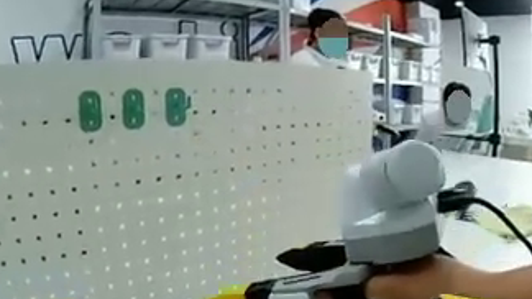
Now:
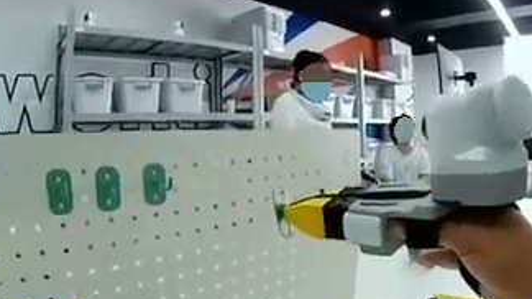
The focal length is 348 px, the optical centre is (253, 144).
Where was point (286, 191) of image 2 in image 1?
[301, 119]
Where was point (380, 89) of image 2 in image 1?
[407, 51]
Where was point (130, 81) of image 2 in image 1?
[157, 37]
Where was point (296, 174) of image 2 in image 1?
[311, 104]
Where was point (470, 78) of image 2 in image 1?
[494, 41]
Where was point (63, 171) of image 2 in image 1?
[94, 93]
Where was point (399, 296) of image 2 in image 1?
hidden
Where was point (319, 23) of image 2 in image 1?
out of view
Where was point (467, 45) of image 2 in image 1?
[495, 12]
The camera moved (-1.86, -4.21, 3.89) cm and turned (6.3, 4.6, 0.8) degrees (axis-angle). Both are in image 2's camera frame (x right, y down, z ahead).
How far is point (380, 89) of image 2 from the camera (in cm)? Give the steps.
In image 1: (407, 51)
Lens distortion: too large to triangulate
Depth ≈ 468.2 cm
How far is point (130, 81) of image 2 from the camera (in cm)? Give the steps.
In image 1: (157, 37)
Lens distortion: too large to triangulate
Depth ≈ 218.1 cm
